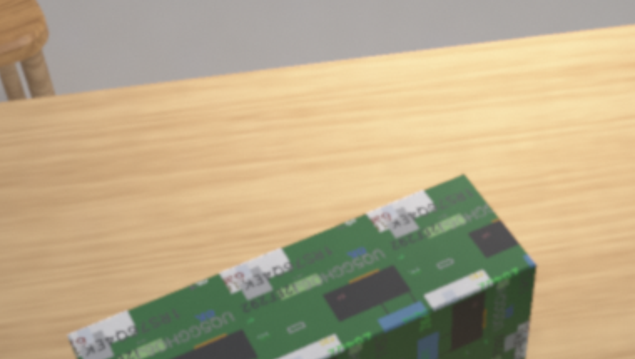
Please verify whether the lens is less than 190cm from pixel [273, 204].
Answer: Yes
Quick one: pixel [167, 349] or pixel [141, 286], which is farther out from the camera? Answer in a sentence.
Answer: Pixel [141, 286] is further away.
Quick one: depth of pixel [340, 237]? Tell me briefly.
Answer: 52.0cm from the camera.
